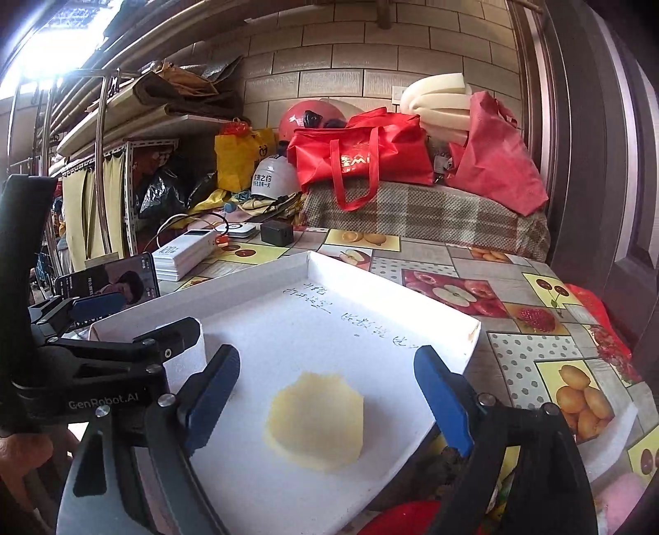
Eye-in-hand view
Query: Depth to the point at 307,366, please.
Result: 21.4cm.
Query: Let me know the depth of the round pale-yellow sponge at 317,419.
Result: 14.1cm.
Query: Is the fruit-print tablecloth at 535,329 in excess of 50cm from the lens? (Y/N)
Result: N.
